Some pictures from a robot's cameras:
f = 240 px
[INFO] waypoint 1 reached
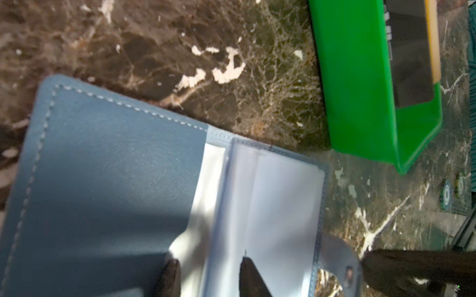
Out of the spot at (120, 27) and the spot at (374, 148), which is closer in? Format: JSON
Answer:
{"answer": "spot at (120, 27)"}
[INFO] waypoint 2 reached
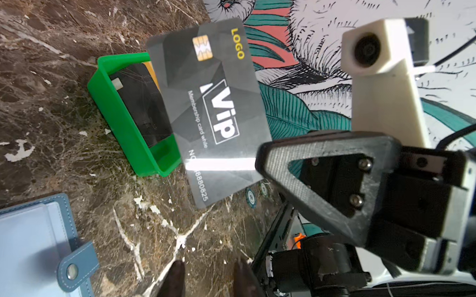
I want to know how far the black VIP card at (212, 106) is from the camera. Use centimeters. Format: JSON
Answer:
{"answer_cm": 13}
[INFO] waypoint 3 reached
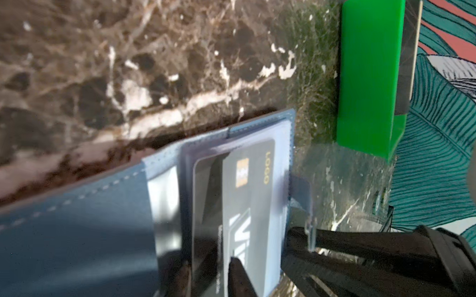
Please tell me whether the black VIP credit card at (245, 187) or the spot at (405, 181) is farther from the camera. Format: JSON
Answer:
{"answer": "spot at (405, 181)"}
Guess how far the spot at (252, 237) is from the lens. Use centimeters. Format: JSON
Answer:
{"answer_cm": 12}
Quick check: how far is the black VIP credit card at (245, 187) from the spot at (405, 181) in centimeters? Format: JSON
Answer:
{"answer_cm": 69}
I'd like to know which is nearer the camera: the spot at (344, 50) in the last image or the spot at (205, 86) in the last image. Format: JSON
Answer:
{"answer": "spot at (205, 86) in the last image"}
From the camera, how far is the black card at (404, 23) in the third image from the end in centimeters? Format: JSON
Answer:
{"answer_cm": 15}
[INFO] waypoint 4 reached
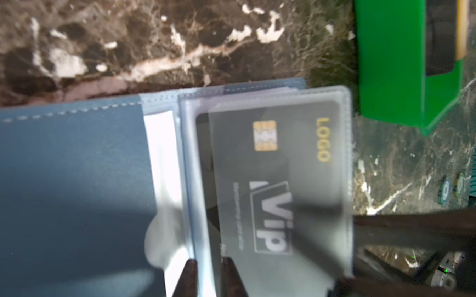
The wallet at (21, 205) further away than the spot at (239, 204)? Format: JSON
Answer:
{"answer": false}
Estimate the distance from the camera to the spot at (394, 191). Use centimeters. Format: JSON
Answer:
{"answer_cm": 27}
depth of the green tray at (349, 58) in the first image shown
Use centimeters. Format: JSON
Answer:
{"answer_cm": 14}
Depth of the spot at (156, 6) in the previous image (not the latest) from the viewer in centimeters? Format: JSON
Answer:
{"answer_cm": 7}
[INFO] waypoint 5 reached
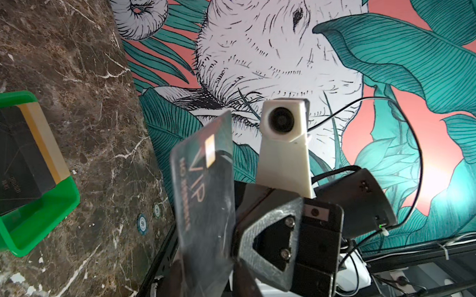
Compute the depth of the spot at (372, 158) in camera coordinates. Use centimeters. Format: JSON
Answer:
{"answer_cm": 74}
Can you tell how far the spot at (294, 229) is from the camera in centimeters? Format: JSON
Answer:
{"answer_cm": 19}
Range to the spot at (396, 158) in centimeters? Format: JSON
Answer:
{"answer_cm": 74}
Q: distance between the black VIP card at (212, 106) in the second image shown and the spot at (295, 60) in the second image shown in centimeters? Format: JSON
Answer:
{"answer_cm": 62}
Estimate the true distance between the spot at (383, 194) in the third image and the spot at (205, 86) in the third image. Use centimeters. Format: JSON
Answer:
{"answer_cm": 52}
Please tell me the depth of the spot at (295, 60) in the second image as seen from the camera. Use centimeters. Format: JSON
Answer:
{"answer_cm": 69}
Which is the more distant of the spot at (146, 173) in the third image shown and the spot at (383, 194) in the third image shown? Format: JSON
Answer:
{"answer": "spot at (383, 194) in the third image shown"}
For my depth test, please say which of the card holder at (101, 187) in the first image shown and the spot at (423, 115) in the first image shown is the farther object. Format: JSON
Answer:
{"answer": "spot at (423, 115) in the first image shown"}
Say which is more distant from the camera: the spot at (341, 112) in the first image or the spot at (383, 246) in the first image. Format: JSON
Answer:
{"answer": "spot at (383, 246) in the first image"}
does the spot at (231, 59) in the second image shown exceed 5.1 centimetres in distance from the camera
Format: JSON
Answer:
{"answer": true}
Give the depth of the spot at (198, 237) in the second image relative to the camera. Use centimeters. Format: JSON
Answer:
{"answer_cm": 33}
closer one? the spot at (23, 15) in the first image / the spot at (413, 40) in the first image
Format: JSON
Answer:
{"answer": "spot at (23, 15) in the first image"}
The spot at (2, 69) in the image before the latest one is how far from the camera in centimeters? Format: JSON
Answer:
{"answer_cm": 6}
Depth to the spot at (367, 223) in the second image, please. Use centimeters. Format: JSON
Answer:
{"answer_cm": 16}
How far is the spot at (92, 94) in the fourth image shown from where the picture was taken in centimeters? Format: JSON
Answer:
{"answer_cm": 8}
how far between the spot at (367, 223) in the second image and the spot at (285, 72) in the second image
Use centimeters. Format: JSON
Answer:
{"answer_cm": 60}
